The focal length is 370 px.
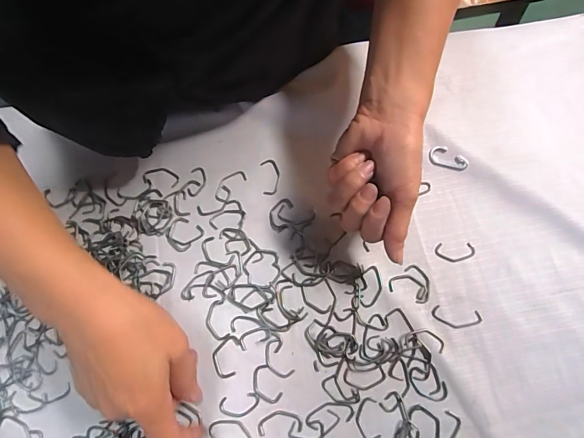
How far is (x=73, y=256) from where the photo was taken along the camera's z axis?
0.236m

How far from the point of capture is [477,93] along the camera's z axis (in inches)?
15.00

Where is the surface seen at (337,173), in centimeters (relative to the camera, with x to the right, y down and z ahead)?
(3.6, -3.5, 28.8)

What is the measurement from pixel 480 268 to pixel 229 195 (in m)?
0.247

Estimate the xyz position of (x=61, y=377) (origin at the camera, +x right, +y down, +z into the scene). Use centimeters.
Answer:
(-19.9, 13.8, 33.8)

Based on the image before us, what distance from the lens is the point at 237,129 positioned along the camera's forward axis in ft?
1.296

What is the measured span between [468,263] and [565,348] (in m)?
0.104

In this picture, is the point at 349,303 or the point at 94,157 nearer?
the point at 349,303

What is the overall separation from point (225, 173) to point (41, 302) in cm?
19.7

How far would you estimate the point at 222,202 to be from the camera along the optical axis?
1.226 ft

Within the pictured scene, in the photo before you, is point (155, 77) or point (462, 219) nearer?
point (155, 77)

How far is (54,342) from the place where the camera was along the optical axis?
34.8 cm

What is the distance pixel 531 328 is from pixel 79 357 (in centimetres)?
34.3

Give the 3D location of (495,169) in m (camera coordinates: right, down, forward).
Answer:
(0.198, -0.048, 0.349)

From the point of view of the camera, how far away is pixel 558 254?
0.321 meters

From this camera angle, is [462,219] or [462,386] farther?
[462,219]

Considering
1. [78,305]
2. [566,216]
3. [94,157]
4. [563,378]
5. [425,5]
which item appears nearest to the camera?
[78,305]

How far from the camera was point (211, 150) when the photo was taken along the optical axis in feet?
1.287

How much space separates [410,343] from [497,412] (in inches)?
3.29

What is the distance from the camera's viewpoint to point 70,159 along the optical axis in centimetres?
40.1

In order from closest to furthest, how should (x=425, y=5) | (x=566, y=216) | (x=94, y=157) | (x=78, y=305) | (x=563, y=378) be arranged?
(x=78, y=305), (x=425, y=5), (x=563, y=378), (x=566, y=216), (x=94, y=157)

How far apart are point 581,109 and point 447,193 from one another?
0.170m

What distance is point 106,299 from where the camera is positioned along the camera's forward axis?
0.236m
